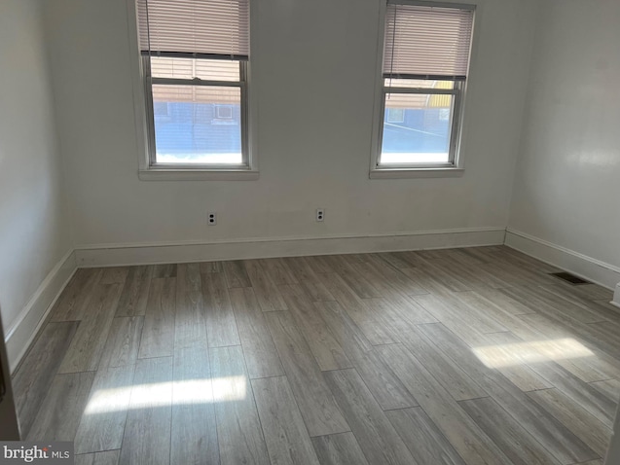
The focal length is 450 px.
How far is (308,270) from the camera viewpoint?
3.90 metres

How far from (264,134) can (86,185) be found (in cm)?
153

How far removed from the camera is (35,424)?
194cm

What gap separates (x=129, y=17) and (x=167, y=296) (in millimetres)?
2138

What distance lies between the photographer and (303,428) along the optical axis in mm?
1979

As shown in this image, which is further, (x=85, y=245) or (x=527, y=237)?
(x=527, y=237)

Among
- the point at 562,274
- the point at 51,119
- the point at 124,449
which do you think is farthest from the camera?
the point at 562,274

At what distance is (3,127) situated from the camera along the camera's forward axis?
2.48 m

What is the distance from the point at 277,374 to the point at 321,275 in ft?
4.92

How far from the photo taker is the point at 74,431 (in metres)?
1.91

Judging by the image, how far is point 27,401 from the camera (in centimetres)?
209

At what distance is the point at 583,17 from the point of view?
148 inches

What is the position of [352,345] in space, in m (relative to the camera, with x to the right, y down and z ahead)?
(0.26, 0.68, 2.69)

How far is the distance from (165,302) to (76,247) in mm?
1138

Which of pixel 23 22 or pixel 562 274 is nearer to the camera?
pixel 23 22

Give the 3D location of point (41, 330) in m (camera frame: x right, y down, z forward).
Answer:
(-1.64, 0.60, 2.75)

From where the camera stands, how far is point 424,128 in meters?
4.36

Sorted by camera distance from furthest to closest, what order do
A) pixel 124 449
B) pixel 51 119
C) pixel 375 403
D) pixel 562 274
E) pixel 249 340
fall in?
pixel 562 274 > pixel 51 119 > pixel 249 340 > pixel 375 403 > pixel 124 449

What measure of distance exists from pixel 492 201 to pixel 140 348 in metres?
3.69

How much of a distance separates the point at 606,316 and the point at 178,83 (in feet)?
12.1

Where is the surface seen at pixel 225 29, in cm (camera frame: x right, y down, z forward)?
(-69, -165, 365)

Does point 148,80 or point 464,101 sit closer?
point 148,80

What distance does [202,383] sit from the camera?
7.45ft
